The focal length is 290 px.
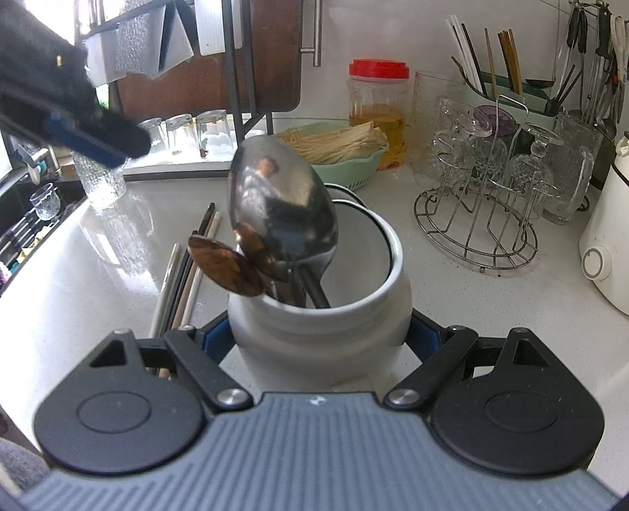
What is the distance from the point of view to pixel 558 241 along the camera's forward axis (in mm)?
296

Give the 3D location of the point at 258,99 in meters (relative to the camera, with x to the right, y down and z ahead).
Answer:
(-0.096, -0.221, 0.409)

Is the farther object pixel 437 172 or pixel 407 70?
pixel 437 172

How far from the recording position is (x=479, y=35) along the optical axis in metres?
0.336

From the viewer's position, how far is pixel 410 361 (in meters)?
0.193

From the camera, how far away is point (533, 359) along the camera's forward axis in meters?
0.065

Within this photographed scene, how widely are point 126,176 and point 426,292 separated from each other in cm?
50.5

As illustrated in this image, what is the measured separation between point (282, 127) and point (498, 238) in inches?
16.18

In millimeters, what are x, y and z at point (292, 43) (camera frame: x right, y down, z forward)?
(-40, -298, 364)

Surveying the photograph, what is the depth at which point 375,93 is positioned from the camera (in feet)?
1.225

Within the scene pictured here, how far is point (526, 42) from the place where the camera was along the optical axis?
0.315 metres

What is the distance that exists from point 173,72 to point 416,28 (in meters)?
0.411

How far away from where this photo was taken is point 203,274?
0.267 meters

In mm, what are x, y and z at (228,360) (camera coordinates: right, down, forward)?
(-69, 90, 199)

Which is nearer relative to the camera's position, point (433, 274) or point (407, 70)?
point (433, 274)

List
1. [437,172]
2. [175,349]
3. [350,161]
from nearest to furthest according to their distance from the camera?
[175,349] < [350,161] < [437,172]

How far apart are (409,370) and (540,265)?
0.712 ft

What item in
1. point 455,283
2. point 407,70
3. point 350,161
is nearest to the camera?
point 455,283

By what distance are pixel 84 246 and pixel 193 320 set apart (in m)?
0.237

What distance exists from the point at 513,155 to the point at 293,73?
0.329 m

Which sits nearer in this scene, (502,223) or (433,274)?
(433,274)

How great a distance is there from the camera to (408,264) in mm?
275

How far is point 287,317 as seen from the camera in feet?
0.257
